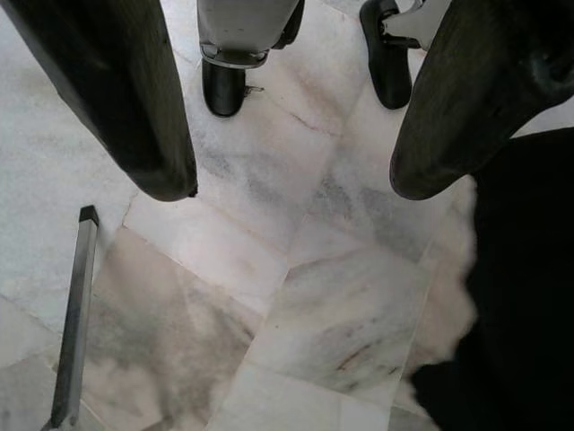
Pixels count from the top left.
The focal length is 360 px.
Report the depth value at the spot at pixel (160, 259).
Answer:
62.2 cm
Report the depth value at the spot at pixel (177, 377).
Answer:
65.4 cm
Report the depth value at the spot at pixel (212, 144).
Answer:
60.8 cm
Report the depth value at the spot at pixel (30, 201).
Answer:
58.1 cm
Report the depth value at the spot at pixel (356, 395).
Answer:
72.1 cm
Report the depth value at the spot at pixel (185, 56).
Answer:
58.1 cm
